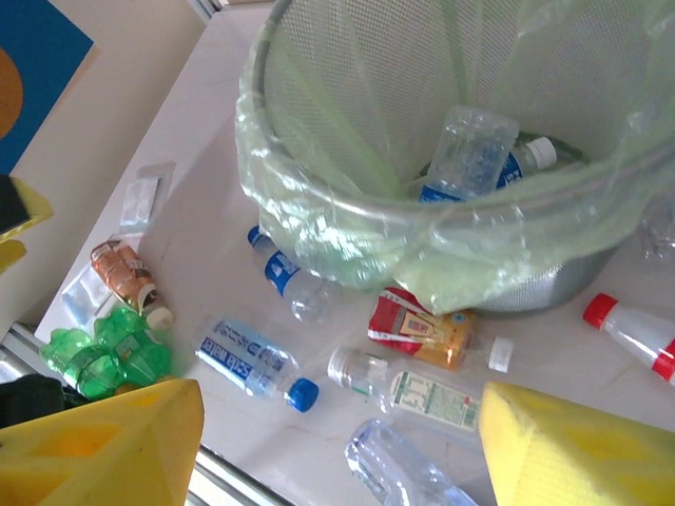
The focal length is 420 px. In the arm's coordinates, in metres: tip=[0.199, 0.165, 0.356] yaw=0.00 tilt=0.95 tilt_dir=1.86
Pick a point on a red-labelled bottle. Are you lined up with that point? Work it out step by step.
Red-labelled bottle: at (645, 334)
Where the gripper would land if lowered vertically: (474, 431)
Offset right in the image ≈ 0.146 m
Offset up in the image ≈ 0.070 m
Image right, in the arm's axes = (cos(yaw), sin(yaw)) = (cos(0.00), sin(0.00)) = (1.000, 0.000)
Image up, in the arm's axes = (-sin(yaw), cos(yaw)) = (0.000, 1.000)
Move = offset right × image right + offset up × image up = 0.146 × (1.000, 0.000) + 0.070 × (0.000, 1.000) = (0.146, 0.070) m
Target = tip + move = (0.199, 0.165) + (0.146, 0.070) = (0.345, 0.235) m
Distance to move = √(0.146² + 0.070²) = 0.162 m
Lined up (within 0.02 m)? 0.162 ≥ 0.02, so no
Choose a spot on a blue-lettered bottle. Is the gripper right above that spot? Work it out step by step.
Blue-lettered bottle: at (233, 348)
Where the gripper would land if lowered vertically: (474, 431)
Offset right in the image ≈ -0.239 m
Offset up in the image ≈ 0.083 m
Image right, in the arm's axes = (cos(yaw), sin(yaw)) = (cos(0.00), sin(0.00)) = (1.000, 0.000)
Image up, in the arm's axes = (-sin(yaw), cos(yaw)) = (0.000, 1.000)
Move = offset right × image right + offset up × image up = -0.239 × (1.000, 0.000) + 0.083 × (0.000, 1.000) = (-0.239, 0.083) m
Target = tip + move = (0.199, 0.165) + (-0.239, 0.083) = (-0.040, 0.248) m
Distance to move = √((-0.239)² + 0.083²) = 0.253 m
Lined up (within 0.02 m)? 0.253 ≥ 0.02, so no
